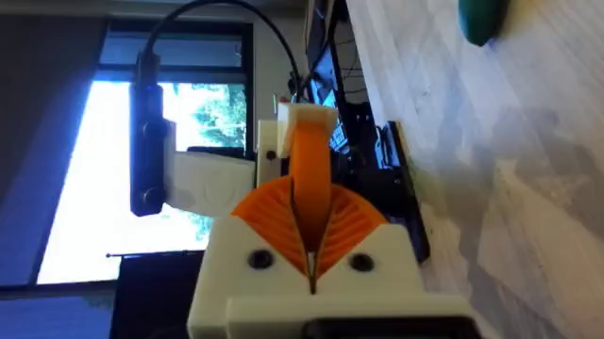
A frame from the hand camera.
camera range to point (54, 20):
114.8 inches
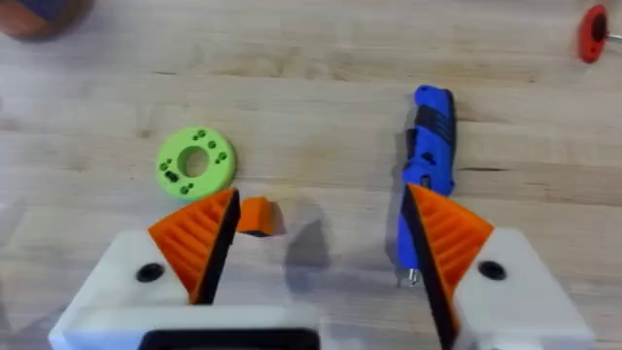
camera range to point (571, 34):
17.5 inches
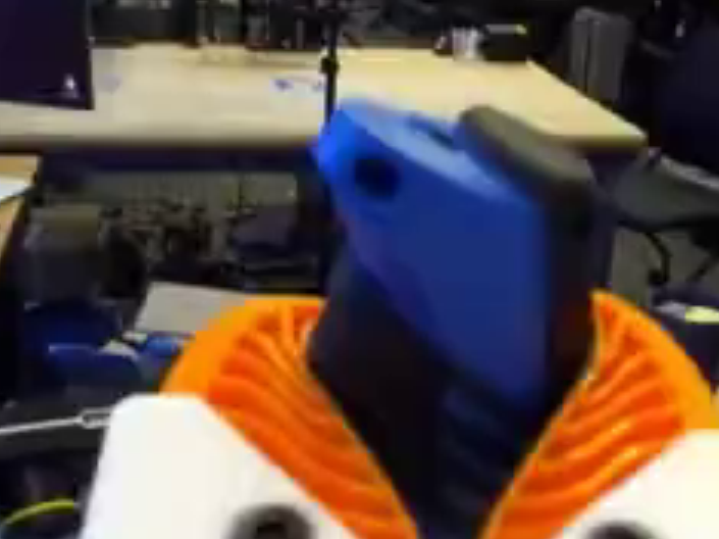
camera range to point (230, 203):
135.9 inches
